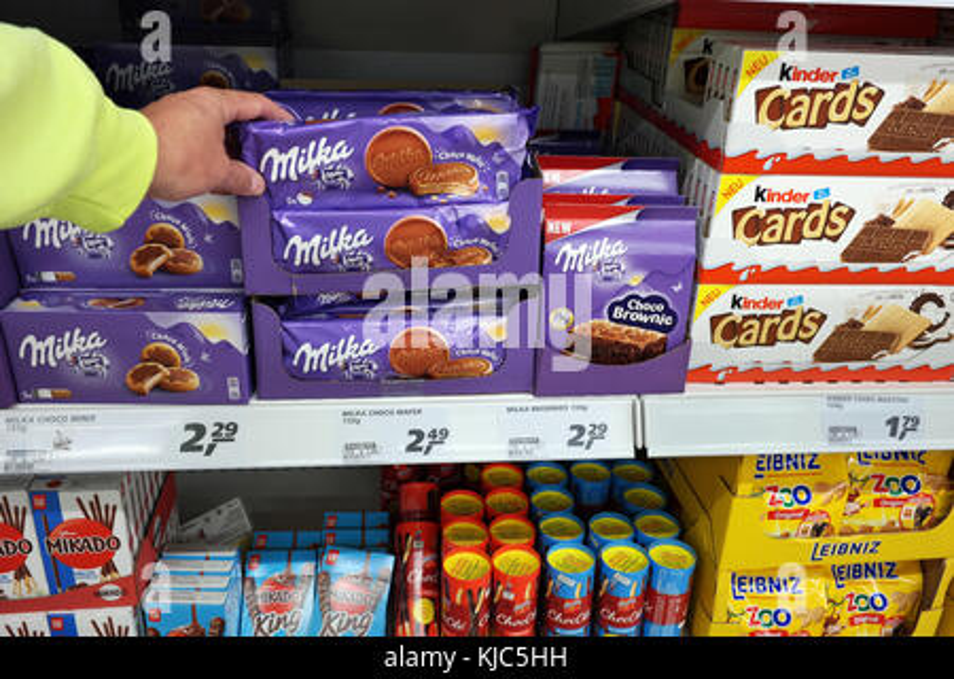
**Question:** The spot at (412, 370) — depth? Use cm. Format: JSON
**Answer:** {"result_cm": 98.5}

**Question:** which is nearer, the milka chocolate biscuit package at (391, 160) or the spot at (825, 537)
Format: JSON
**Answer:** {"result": "milka chocolate biscuit package at (391, 160)"}

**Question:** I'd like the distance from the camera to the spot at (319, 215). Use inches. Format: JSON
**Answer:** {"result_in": 36.2}

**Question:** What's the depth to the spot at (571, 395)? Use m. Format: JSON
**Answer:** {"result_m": 1.003}

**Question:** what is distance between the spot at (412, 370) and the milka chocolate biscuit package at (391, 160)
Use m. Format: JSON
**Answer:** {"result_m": 0.176}

